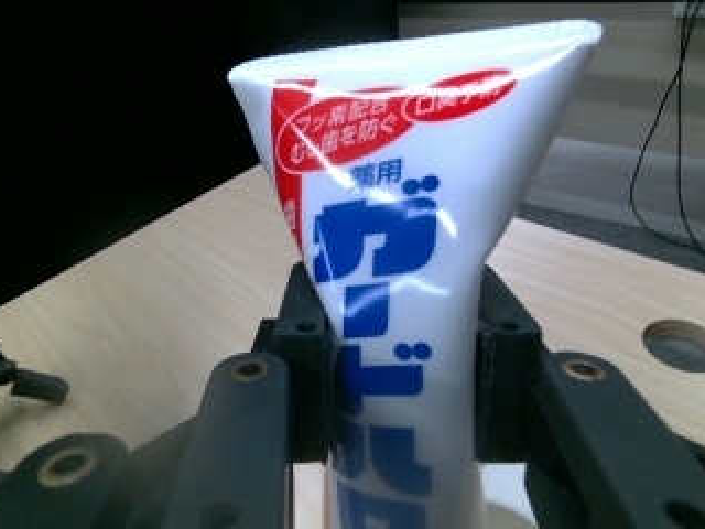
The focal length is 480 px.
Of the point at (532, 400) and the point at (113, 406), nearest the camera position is the point at (532, 400).
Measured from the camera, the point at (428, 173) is 75mm away.
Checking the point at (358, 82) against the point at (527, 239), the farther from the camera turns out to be the point at (527, 239).
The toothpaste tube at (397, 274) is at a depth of 77mm.
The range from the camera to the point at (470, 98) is 72mm.
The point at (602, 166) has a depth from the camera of 1383mm.
